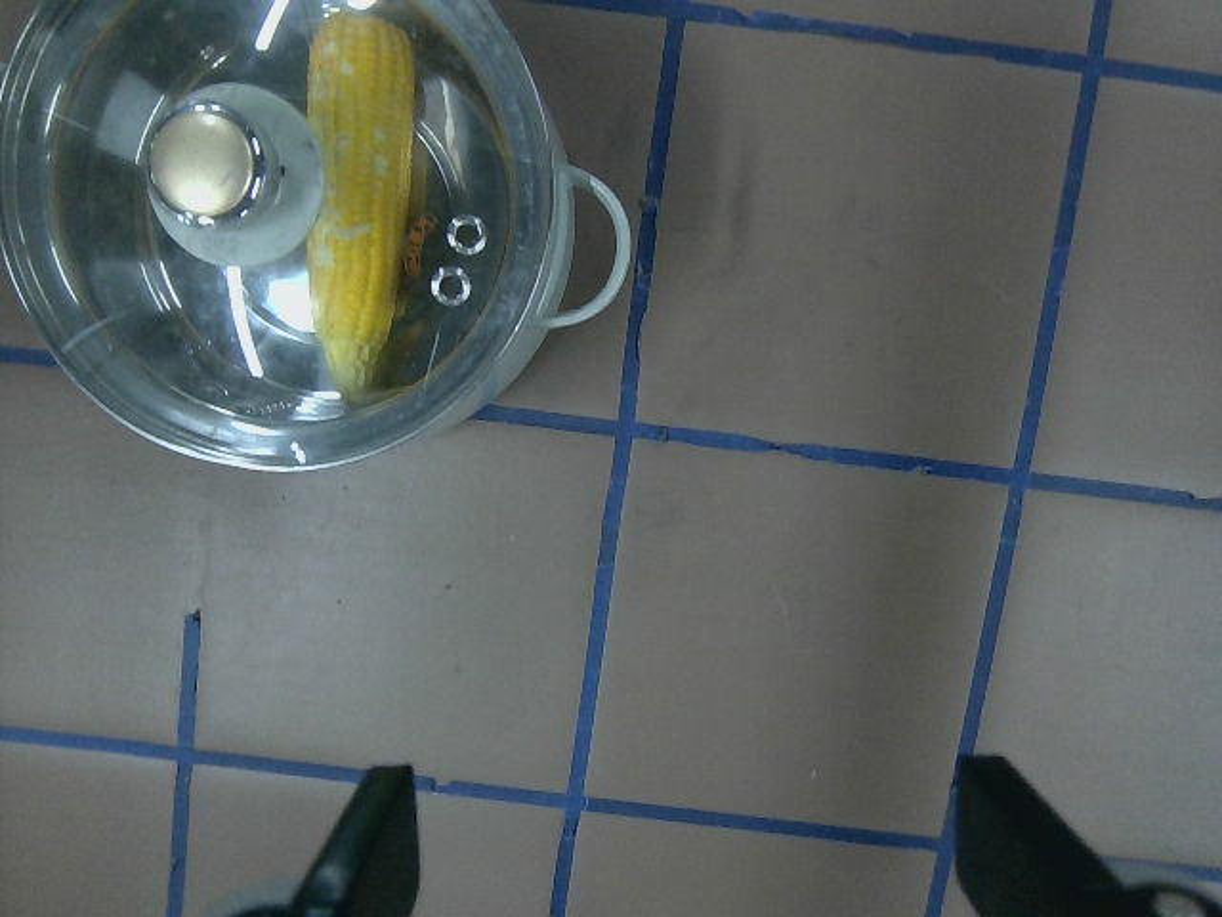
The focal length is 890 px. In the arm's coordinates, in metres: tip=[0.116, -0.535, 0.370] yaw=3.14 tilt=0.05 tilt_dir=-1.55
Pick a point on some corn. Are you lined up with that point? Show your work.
Corn: pixel (363, 62)
Going straight down, the gripper lands at: (638, 516)
Error right in the image ≈ -0.122 m
Error up in the image ≈ 0.225 m
Image right, in the arm's axes = (cos(yaw), sin(yaw)) = (cos(3.14), sin(3.14)) = (-1.000, 0.002)
Image up, in the arm's axes = (-sin(yaw), cos(yaw)) = (-0.002, -1.000)
Move = error right · image right + error up · image up = -0.122 · (-1.000, 0.002) + 0.225 · (-0.002, -1.000) = (0.122, -0.225) m
Goal = tip + move = (0.116, -0.535) + (0.122, -0.225) = (0.238, -0.760) m
Distance to move = √(0.122² + (-0.225)²) = 0.256 m
Lined up (within 0.02 m)? 0.256 ≥ 0.02, so no
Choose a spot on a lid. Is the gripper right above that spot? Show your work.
Lid: pixel (277, 205)
Going straight down, the gripper lands at: (638, 516)
Error right in the image ≈ -0.138 m
Error up in the image ≈ 0.146 m
Image right, in the arm's axes = (cos(yaw), sin(yaw)) = (cos(3.14), sin(3.14)) = (-1.000, 0.002)
Image up, in the arm's axes = (-sin(yaw), cos(yaw)) = (-0.002, -1.000)
Move = error right · image right + error up · image up = -0.138 · (-1.000, 0.002) + 0.146 · (-0.002, -1.000) = (0.138, -0.146) m
Goal = tip + move = (0.116, -0.535) + (0.138, -0.146) = (0.254, -0.681) m
Distance to move = √(0.138² + (-0.146)²) = 0.201 m
Lined up (within 0.02 m)? 0.201 ≥ 0.02, so no
